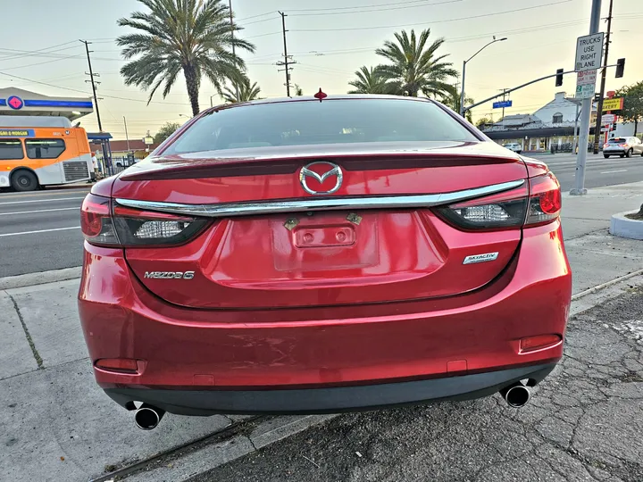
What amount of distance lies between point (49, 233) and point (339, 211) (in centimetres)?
829

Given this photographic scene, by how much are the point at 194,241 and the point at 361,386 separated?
78 centimetres

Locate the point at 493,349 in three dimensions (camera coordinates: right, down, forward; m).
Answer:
(0.61, 0.39, 1.57)

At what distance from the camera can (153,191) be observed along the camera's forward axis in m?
1.53

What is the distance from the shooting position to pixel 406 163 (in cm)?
153

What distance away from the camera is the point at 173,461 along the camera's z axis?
79.4 inches

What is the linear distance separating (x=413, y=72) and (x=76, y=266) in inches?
1067

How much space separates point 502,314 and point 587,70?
34.8 ft

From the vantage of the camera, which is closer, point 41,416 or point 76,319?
point 41,416

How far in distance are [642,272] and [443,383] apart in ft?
13.5

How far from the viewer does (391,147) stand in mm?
1701

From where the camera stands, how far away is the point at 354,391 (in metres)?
1.57

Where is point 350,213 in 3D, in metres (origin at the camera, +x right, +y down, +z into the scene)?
(0.10, -0.09, 1.51)

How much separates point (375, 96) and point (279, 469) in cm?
228

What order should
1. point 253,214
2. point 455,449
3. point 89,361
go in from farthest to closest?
point 89,361 > point 455,449 > point 253,214

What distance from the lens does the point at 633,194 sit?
35.5 ft

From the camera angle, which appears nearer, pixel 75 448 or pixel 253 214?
pixel 253 214

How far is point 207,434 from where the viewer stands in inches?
86.0

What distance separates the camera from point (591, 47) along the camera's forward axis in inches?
376

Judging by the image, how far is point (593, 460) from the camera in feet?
6.35

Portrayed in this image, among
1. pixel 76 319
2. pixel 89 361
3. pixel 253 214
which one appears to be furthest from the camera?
pixel 76 319

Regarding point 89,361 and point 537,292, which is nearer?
point 537,292

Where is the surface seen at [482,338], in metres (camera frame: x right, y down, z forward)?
(0.57, 0.34, 1.55)
